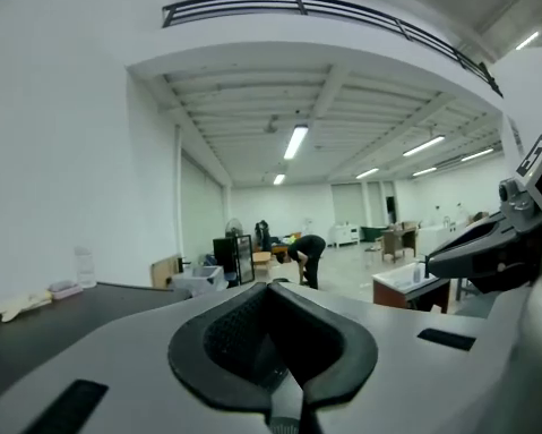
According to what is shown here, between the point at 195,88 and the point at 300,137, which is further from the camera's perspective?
the point at 300,137

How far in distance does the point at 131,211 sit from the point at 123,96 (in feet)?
3.247

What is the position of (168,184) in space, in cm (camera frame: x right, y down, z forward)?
(-125.8, -38.4, 186.5)

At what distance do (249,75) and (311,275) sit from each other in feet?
10.047

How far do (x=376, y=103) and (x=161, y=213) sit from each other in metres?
3.385

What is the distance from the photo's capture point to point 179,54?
3.136 feet

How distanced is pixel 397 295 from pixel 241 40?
89.24 inches

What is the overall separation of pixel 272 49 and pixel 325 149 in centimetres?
311.9

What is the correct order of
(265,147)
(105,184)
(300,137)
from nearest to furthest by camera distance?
(105,184) < (300,137) < (265,147)

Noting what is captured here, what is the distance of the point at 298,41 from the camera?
97.6 centimetres

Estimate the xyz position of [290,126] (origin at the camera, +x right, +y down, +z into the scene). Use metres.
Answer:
(0.358, -1.619, 2.813)

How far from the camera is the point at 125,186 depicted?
1106mm

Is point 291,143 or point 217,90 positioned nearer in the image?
point 217,90

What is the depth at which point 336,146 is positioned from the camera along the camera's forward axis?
377.2 cm

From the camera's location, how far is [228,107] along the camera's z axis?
2.144 m

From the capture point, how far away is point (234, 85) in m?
1.723

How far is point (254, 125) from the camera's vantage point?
270.5cm

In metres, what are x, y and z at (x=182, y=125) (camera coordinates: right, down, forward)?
(-1.325, -1.361, 2.164)

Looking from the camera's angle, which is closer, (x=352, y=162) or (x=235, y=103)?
(x=235, y=103)

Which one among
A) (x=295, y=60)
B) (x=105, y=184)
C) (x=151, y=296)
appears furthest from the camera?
(x=295, y=60)

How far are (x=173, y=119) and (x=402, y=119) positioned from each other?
3.932 m

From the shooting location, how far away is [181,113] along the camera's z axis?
6.534ft

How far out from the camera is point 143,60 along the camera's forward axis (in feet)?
2.938
